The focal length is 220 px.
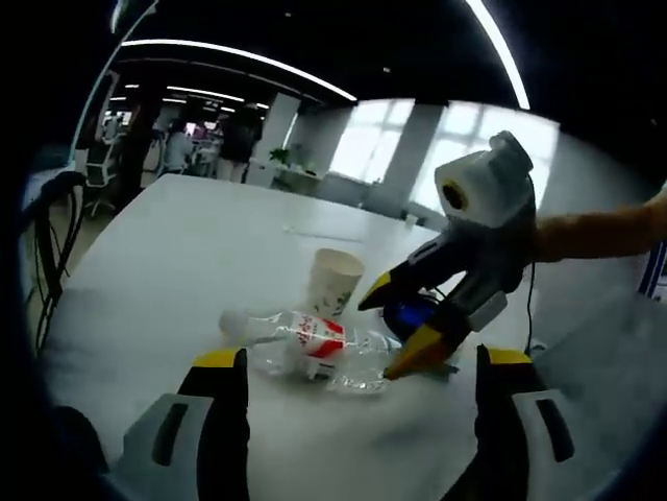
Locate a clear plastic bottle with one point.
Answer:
(307, 350)

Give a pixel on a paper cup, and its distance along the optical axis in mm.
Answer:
(334, 283), 254 mm

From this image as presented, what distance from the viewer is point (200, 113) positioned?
205.2 centimetres

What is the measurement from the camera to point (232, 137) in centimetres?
190.9

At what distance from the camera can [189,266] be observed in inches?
10.21

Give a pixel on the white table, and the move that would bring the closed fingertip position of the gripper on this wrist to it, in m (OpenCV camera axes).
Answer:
(178, 262), offset (-0.263, -0.042, 0.130)

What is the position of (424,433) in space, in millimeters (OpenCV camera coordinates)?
(68, 175, 159)

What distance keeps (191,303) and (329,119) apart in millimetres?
5375

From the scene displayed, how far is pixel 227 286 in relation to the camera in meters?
0.27

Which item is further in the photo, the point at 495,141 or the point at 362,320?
the point at 362,320

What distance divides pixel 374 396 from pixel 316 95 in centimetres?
582.5

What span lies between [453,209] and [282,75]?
17.983ft

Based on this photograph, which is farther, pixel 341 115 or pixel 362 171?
pixel 341 115

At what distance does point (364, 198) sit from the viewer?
2594mm

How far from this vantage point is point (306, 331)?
0.18 m

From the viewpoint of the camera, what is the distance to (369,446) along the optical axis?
0.14 m

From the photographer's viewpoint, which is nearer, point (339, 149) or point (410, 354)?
point (410, 354)

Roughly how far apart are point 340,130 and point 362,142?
82.3 centimetres

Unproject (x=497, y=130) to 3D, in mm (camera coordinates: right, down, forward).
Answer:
(1830, -1617, 2074)

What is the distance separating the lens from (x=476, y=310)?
0.13 meters
